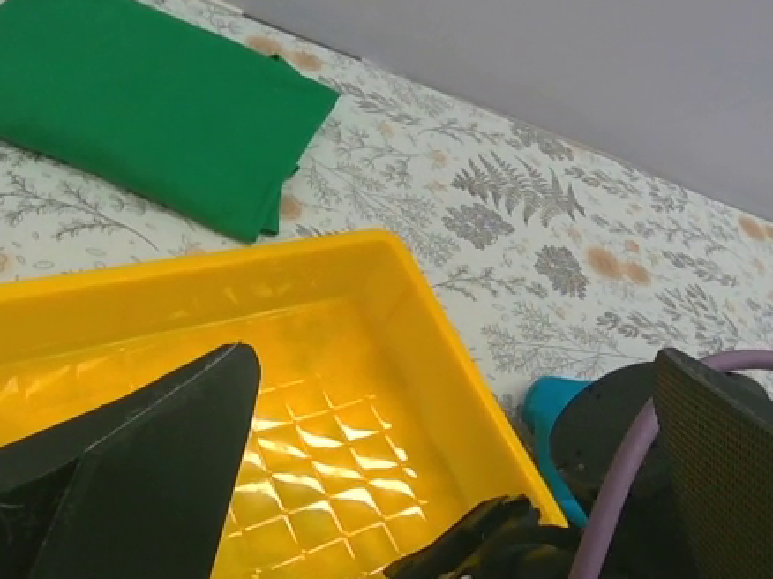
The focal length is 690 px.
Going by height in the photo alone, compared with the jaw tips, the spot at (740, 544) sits lower.
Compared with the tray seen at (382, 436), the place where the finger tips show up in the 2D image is higher.
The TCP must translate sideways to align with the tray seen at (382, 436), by 4.8 cm to the left.
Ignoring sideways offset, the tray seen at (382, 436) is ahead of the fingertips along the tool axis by 13.2 cm.
